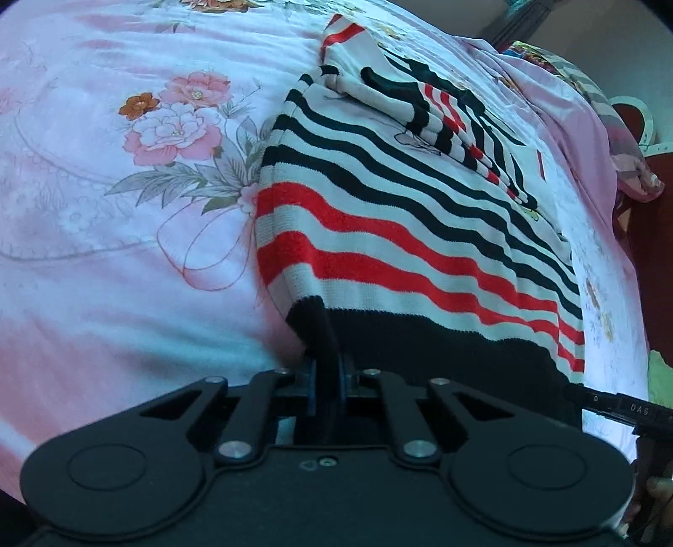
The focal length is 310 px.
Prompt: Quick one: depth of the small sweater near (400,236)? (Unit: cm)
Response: 21.8

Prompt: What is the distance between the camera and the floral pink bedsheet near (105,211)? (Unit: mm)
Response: 137

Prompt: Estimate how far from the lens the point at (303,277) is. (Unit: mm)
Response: 157

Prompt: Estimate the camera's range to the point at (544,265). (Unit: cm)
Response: 30.8

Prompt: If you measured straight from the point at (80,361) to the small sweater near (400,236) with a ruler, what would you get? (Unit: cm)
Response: 20.9

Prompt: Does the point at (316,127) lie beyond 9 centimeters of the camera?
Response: yes

